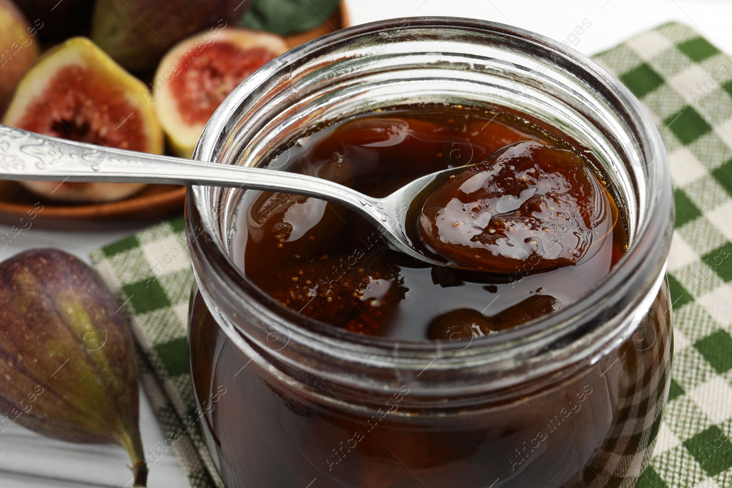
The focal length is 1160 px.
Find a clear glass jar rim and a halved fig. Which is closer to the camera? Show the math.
Clear glass jar rim: pixel (552, 324), depth ~ 17.6 cm
Halved fig: pixel (206, 80), depth ~ 37.4 cm
Depths: 17.6 < 37.4
Closer to the camera: clear glass jar rim
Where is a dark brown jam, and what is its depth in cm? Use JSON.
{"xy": [463, 222], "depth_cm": 20.7}
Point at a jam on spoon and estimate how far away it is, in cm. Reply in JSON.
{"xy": [518, 211], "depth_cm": 20.8}
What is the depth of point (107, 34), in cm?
36.4
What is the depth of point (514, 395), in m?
0.18
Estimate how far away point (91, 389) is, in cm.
26.1
